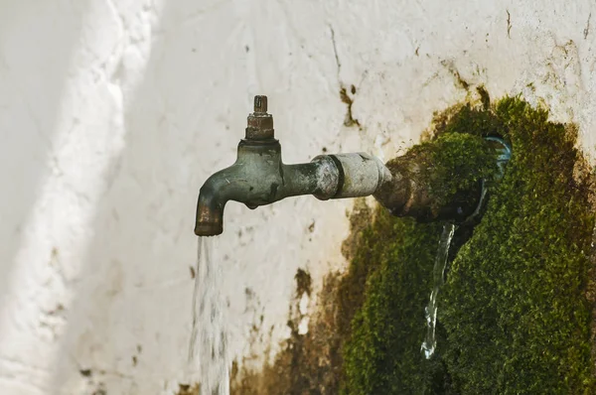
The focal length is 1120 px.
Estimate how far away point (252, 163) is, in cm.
81.6
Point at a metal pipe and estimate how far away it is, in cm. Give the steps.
Pixel: (308, 180)
Edges: (210, 177), (508, 159)
Apparent size = sqrt((508 - 210)^2 + (177 - 159)^2) = 299 px
Physical size: about 22.0 cm
Distance = focal length * physical size / apparent size = 1120 * 22.0 / 299 = 82.4 cm
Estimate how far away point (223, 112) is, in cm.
114.2
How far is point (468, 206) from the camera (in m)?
0.92
